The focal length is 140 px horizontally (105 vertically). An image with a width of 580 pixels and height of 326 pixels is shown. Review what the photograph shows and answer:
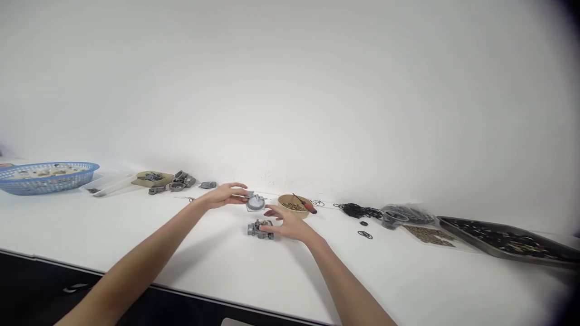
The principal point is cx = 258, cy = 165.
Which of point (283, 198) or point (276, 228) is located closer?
point (276, 228)

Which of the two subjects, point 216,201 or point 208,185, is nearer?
point 216,201

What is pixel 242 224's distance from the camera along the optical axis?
480 millimetres

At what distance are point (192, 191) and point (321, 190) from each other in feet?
2.071

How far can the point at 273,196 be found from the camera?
2.371 ft

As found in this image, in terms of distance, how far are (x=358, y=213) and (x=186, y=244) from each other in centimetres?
65.3

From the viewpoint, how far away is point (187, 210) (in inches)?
12.88

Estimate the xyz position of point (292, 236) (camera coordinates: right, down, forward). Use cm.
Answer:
(8.3, 23.1, 34.5)

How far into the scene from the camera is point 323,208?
2.120 ft

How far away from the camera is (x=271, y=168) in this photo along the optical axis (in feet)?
2.367

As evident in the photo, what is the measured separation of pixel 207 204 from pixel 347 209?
0.593 m

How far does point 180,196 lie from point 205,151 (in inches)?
21.94

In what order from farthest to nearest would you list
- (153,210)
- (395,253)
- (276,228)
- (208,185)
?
(208,185)
(153,210)
(395,253)
(276,228)

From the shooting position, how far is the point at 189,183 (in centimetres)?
73.1

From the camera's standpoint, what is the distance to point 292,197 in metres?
0.657

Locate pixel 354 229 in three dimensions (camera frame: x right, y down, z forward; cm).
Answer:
(35.0, 31.2, 51.4)

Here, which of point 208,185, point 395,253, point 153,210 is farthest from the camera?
point 208,185

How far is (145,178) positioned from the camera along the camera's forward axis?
0.676 metres

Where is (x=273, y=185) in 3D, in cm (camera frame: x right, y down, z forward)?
(7.6, 13.7, 71.7)

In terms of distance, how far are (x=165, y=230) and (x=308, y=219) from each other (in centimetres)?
48.5

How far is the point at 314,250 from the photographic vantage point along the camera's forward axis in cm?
31.0

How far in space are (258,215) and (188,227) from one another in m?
0.296

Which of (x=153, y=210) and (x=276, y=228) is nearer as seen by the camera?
(x=276, y=228)
